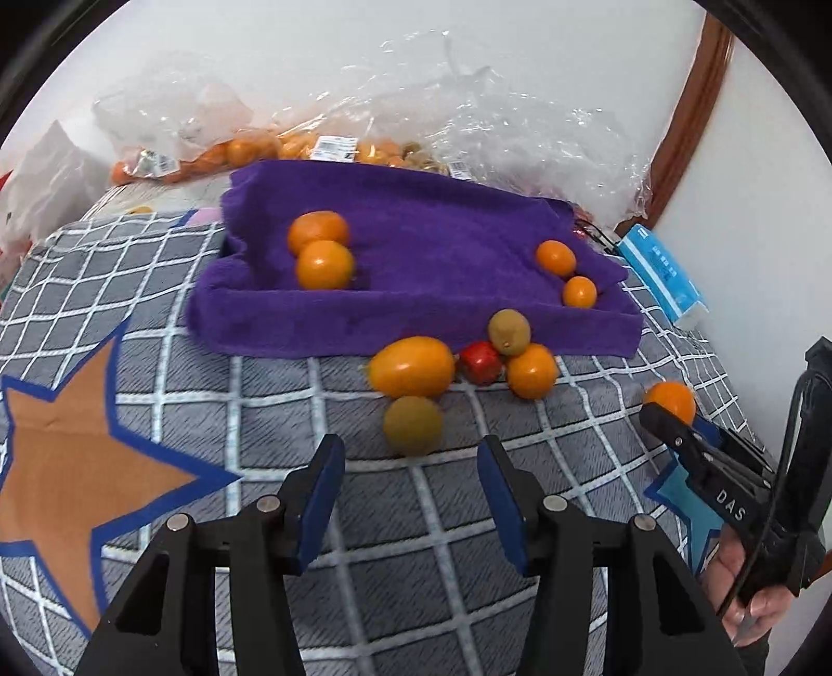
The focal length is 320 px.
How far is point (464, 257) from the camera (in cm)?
25.7
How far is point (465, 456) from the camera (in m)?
0.15
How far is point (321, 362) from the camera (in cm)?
16.0
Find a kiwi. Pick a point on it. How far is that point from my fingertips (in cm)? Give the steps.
Where the fingertips would meet: at (410, 444), depth ≈ 13.1 cm
Kiwi: at (412, 425), depth ≈ 13.2 cm
Ahead = object depth - fingertip depth = 13.2 - 13.1 = 0.1 cm
Right of the fingertips ≈ 0.1 cm
Down from the fingertips ≈ -0.8 cm
Distance = √(ahead² + right² + down²) = √(0.1² + 0.1² + (-0.8)²) = 0.8 cm
